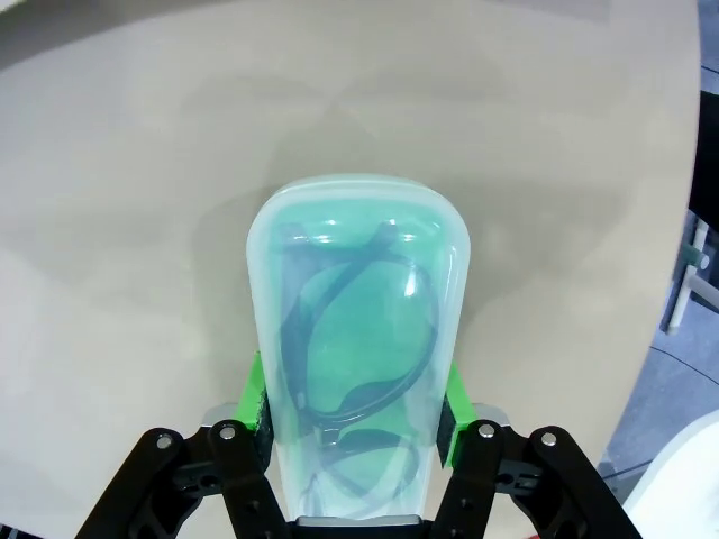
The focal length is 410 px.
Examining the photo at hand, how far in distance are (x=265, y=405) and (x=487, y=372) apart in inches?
4.21

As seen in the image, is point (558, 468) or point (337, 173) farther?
point (337, 173)

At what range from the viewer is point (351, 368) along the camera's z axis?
0.392ft

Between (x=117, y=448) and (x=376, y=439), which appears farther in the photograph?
(x=117, y=448)

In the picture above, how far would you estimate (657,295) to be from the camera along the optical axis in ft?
0.564

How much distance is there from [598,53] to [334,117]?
4.25 inches

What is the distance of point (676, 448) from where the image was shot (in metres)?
0.264

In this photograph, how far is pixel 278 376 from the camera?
0.120 metres

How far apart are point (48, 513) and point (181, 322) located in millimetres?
264

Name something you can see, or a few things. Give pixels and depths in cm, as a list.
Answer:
- mint green case (354, 304): 11.4 cm

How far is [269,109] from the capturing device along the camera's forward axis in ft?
0.409

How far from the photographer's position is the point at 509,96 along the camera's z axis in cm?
12.8

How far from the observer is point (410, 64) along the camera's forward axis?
0.401ft

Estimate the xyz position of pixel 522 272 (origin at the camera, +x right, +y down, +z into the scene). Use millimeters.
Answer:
(68, -2, 159)

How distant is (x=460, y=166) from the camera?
0.139 m

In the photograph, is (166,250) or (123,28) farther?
(166,250)

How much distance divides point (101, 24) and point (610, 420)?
1.074 ft

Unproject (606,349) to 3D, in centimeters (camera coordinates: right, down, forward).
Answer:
(12.9, 3.8, 18.3)
